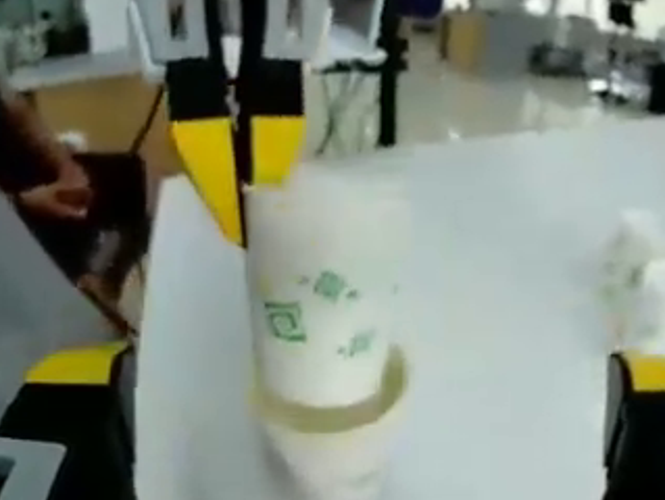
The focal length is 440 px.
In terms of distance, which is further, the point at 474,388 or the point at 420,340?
the point at 420,340

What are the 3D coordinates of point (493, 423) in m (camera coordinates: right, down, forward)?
(0.099, 0.117, 0.259)

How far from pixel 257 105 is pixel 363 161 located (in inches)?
19.62

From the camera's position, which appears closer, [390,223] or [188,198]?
[390,223]

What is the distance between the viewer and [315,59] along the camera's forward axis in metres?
0.159

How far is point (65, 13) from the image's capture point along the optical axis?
4.039 m

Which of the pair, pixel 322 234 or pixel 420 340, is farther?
pixel 420 340

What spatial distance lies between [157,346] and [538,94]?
4.562 meters

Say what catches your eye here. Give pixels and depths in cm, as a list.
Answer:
- printed cup (315, 311): 15.2 cm
- plain cup (332, 430): 16.9 cm

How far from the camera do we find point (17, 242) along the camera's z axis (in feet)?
0.919

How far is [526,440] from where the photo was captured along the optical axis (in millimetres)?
243

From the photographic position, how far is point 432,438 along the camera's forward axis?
0.837 ft

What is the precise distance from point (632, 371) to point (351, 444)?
0.120 m

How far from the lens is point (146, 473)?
0.757ft

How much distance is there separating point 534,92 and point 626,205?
13.813ft

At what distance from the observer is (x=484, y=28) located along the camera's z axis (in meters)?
4.120

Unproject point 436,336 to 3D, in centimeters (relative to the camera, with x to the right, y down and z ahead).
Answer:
(7.9, 6.9, 33.4)

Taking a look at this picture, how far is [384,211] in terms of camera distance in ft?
0.464
